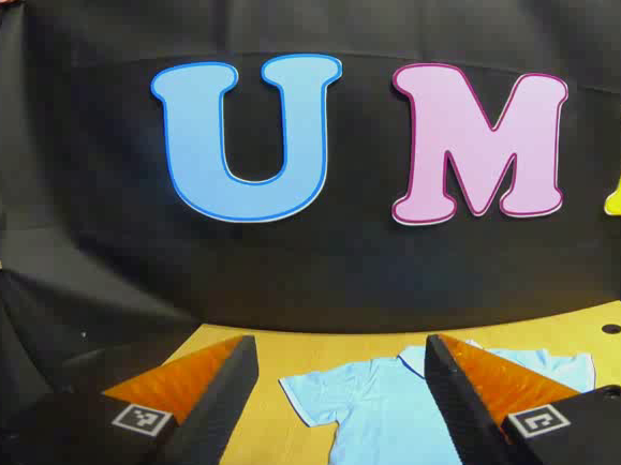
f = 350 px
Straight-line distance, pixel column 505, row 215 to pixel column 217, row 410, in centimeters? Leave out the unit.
61.3
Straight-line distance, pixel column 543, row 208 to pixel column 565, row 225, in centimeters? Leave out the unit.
7.9
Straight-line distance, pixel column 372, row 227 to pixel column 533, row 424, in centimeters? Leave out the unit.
54.2
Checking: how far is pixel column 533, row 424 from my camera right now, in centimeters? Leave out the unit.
6.1
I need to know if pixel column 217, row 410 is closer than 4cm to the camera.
Nope
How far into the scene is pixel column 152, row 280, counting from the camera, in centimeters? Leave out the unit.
69.2
